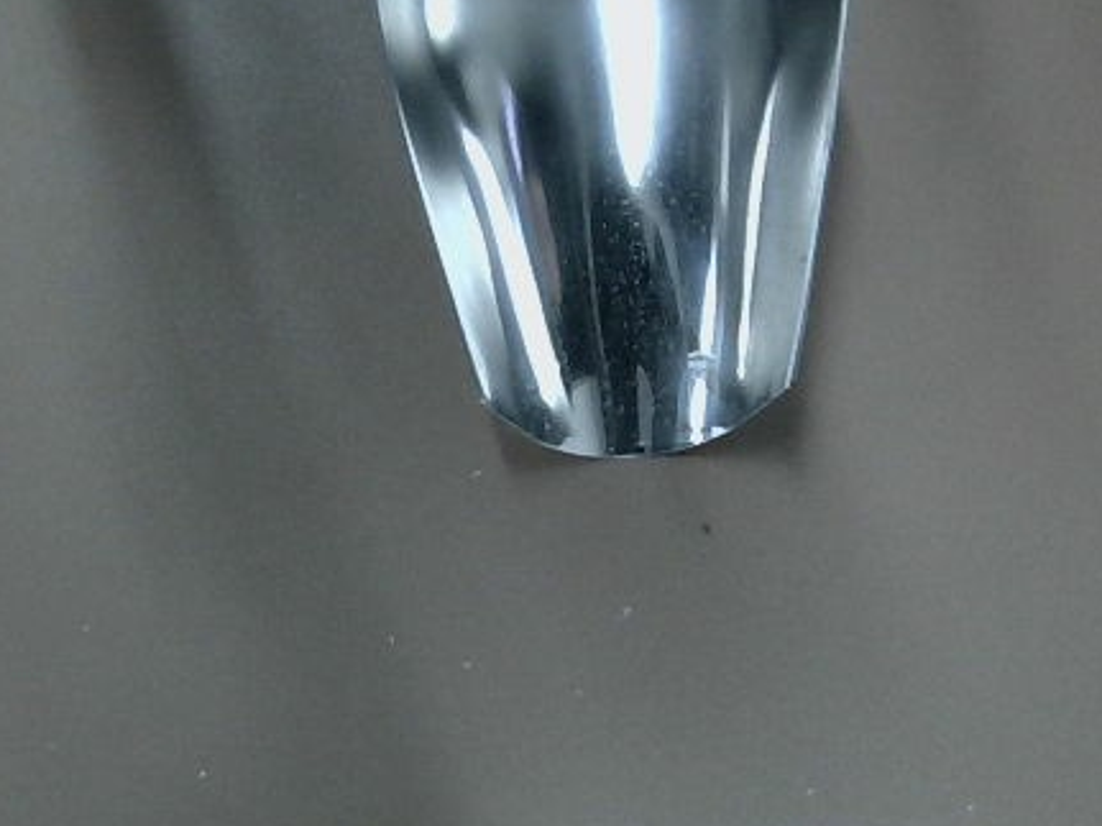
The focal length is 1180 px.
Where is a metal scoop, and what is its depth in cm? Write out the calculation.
Location: (612, 62)
Endpoints: (418, 175), (827, 175)
Apparent size = 827 - 418 = 409 px
Physical size: about 8.8 cm
Depth = focal length * physical size / apparent size = 1180 * 8.8 / 409 = 25.4 cm
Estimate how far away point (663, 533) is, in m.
0.28
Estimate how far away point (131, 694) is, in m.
0.28
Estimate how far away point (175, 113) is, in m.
0.28
